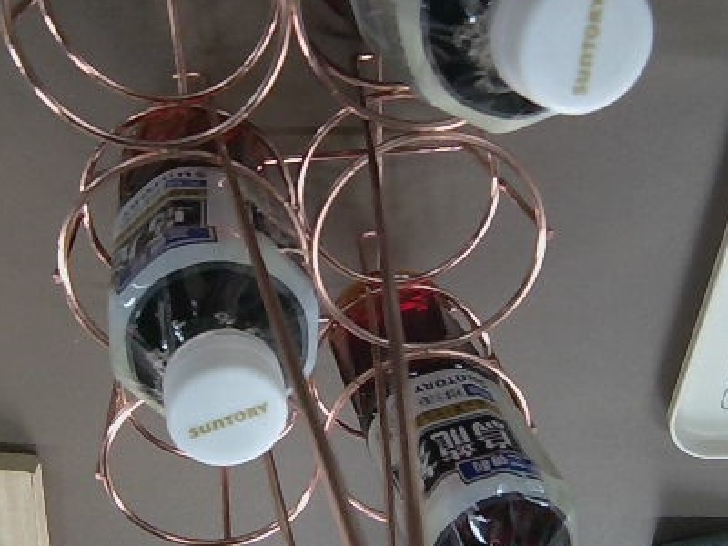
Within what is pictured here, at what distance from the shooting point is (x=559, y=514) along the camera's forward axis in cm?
30.2

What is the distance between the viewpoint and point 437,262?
0.45 m

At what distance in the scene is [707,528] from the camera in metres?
0.57

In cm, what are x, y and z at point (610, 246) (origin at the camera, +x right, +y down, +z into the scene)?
(13.2, -1.4, 45.7)

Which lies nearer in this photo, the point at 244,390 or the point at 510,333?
the point at 244,390

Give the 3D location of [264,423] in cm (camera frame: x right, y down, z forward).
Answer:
(-2.8, 4.3, 23.8)

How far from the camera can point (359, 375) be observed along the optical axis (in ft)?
1.39

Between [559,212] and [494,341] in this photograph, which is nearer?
[559,212]

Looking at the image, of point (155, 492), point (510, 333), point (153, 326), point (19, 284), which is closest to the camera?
point (153, 326)

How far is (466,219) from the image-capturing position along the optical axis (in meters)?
0.44

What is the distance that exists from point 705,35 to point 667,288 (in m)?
0.14

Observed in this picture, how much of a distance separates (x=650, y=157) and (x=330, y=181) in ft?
0.53

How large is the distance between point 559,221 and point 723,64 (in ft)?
0.35

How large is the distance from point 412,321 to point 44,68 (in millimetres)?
209

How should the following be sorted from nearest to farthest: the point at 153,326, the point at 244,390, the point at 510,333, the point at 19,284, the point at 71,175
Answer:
1. the point at 244,390
2. the point at 153,326
3. the point at 71,175
4. the point at 19,284
5. the point at 510,333

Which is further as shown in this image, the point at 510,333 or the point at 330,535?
the point at 330,535

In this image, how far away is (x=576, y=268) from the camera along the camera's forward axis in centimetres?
46.3

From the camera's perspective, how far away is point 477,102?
0.818 feet

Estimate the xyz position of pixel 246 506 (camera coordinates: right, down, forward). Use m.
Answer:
(-0.075, 0.149, 0.533)

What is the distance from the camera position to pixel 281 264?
27.6cm

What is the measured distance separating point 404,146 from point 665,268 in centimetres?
16.4

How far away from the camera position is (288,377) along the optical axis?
0.828ft

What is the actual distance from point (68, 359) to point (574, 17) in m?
0.35
